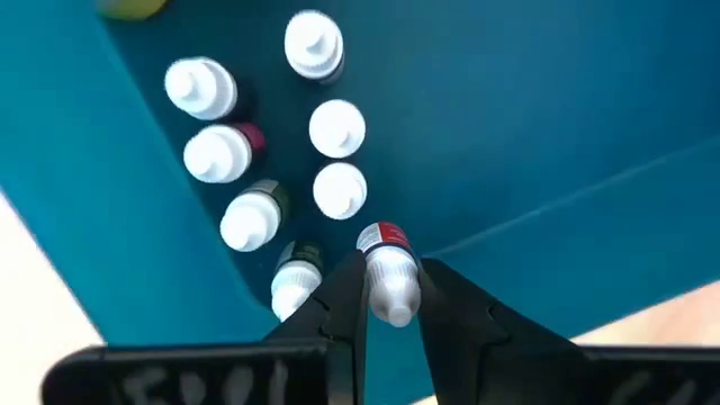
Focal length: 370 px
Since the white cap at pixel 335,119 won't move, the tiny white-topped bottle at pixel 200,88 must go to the right in the image to meet it.
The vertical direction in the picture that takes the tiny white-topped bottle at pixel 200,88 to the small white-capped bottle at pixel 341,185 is down.
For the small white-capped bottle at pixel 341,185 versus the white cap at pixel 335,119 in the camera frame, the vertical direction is down.
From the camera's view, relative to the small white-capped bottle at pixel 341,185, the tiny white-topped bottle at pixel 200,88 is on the left.
